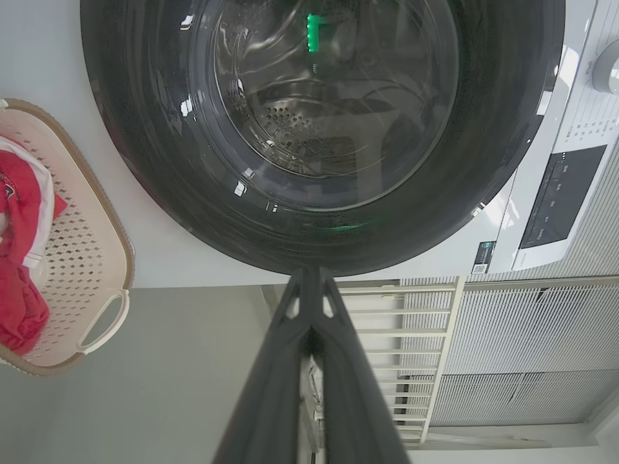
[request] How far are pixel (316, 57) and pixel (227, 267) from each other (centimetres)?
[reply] 35.1 centimetres
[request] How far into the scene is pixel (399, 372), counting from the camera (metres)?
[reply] 2.243 metres
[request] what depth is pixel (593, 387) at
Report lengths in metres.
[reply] 2.248 metres
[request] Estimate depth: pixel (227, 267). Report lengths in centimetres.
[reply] 54.9 centimetres
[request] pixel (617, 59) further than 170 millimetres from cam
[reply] yes
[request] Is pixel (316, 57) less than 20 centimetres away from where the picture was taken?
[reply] no
